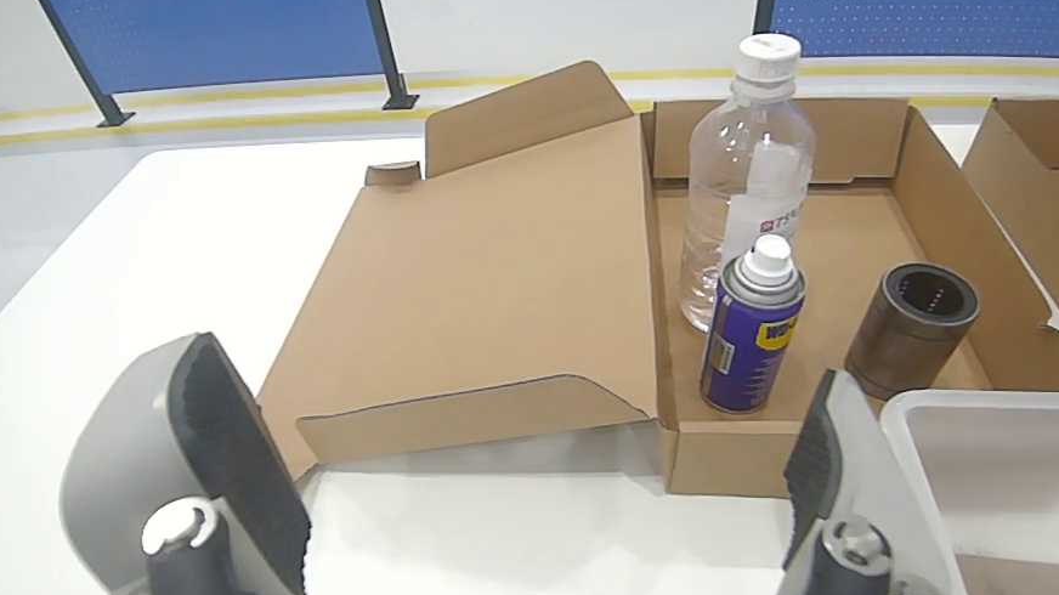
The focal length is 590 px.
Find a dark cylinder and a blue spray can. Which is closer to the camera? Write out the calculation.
Dark cylinder: at (922, 310), depth ~ 33.2 cm
Blue spray can: at (760, 292), depth ~ 28.8 cm
Depths: 28.8 < 33.2
Answer: blue spray can
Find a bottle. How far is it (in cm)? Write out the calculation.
Position in the image: (749, 154)
Edge pixels: (690, 177), (807, 187)
Size in the image = sqrt((807 - 690)**2 + (187 - 177)**2) = 117 px
Physical size ~ 6.1 cm
Distance = focal length * physical size / size in the image = 590 * 6.1 / 117 = 30.8 cm
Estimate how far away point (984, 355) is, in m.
0.357
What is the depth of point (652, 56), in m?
2.324
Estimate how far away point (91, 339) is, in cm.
46.6
